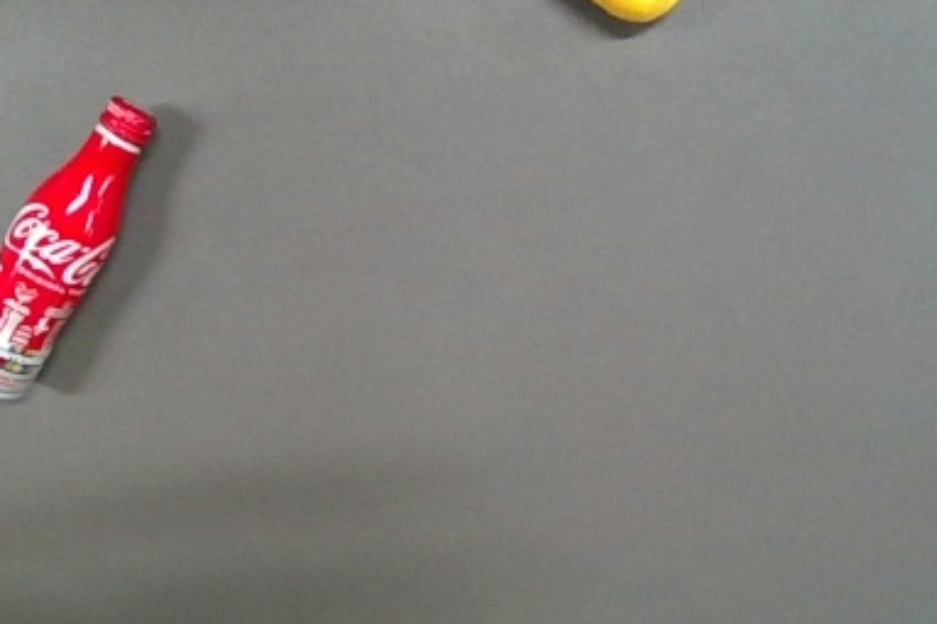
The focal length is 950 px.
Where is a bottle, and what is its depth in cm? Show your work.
Position in the image: (50, 255)
Opposite edges: (11, 223), (97, 274)
Apparent size = √((97 - 11)² + (274 - 223)²) = 100 px
Actual size ≈ 5.4 cm
Depth = focal length × actual size / apparent size = 950 × 5.4 / 100 = 51.3 cm
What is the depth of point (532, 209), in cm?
56.1
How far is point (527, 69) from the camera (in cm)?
54.2
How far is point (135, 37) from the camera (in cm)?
54.4
